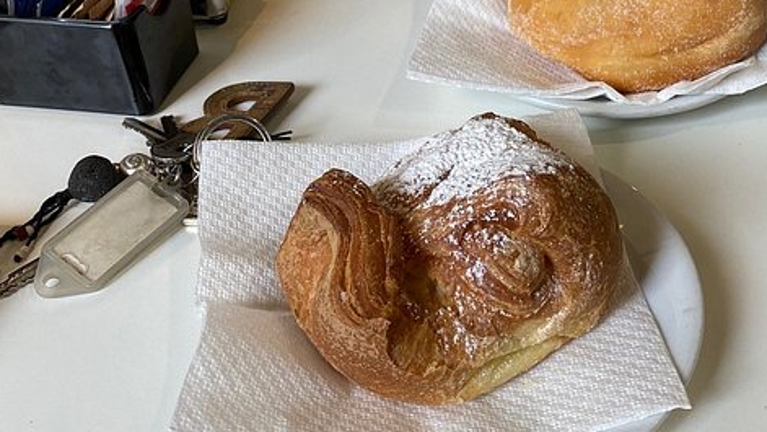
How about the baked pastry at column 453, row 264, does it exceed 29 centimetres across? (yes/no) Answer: no
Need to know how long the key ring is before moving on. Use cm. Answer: 3.0 centimetres
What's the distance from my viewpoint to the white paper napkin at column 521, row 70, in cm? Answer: 65.0 centimetres
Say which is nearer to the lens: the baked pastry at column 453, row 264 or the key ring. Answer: the baked pastry
